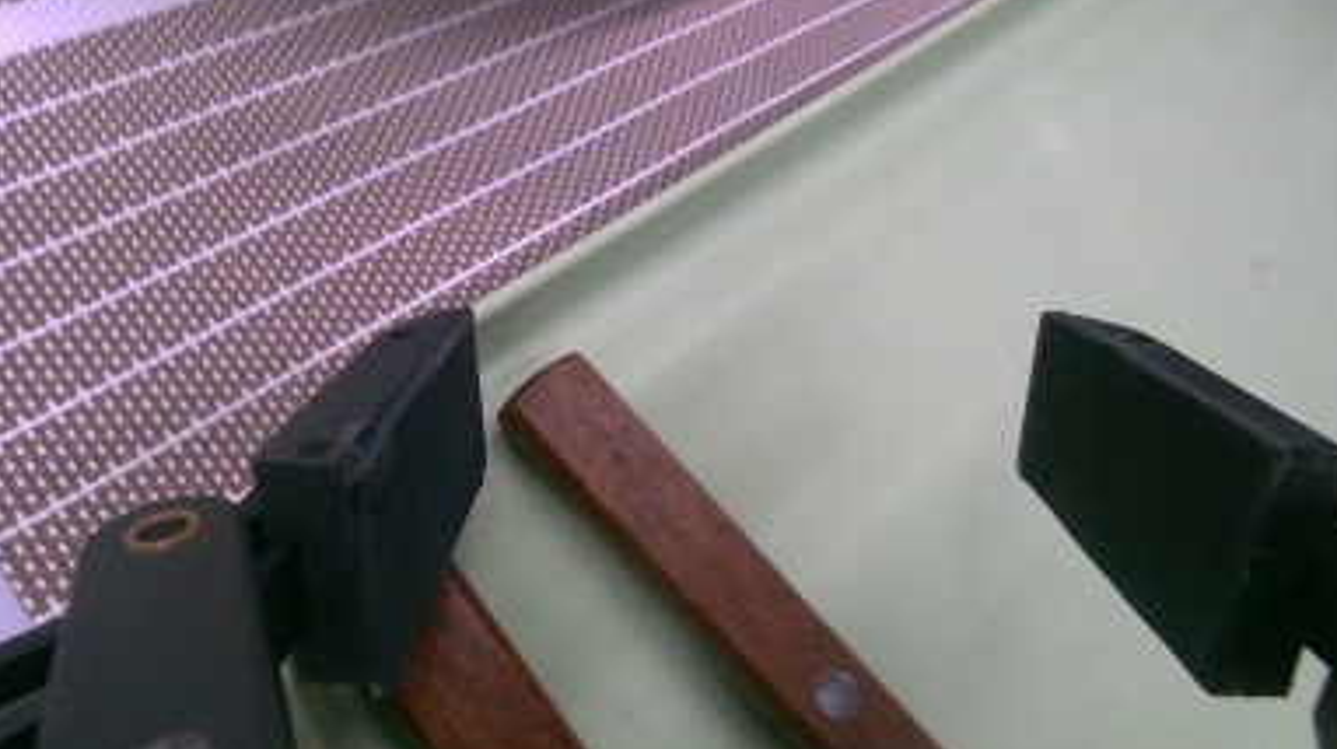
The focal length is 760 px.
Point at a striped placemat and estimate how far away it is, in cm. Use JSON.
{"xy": [285, 127], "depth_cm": 13.7}
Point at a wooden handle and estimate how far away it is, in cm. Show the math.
Position in the image: (575, 428)
Edges: (689, 618), (758, 554)
Apparent size = √((758 − 689)² + (618 − 554)²) = 94 px
Physical size ≈ 1.4 cm
Distance = focal length × physical size ÷ apparent size = 760 × 1.4 ÷ 94 = 11.3 cm
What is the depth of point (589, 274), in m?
0.13
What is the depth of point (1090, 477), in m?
0.09
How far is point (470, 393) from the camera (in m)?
0.09
